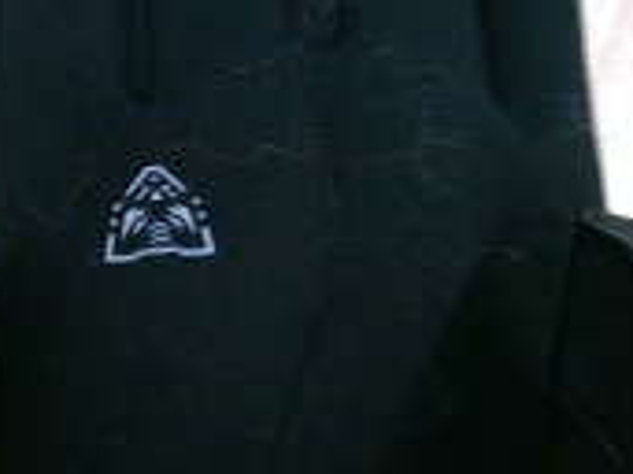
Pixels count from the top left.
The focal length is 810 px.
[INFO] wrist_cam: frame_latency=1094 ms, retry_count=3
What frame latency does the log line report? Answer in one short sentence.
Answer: The frame latency is 1094 ms.
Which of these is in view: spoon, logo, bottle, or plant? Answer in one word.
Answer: Logo
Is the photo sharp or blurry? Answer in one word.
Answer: Blurry
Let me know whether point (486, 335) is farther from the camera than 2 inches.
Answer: yes
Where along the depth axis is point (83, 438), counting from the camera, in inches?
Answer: 3.4 inches
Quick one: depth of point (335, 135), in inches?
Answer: 3.9 inches
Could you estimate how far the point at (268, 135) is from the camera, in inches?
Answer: 3.8 inches
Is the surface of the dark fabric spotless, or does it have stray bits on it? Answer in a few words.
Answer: Stray hairs or lint on it
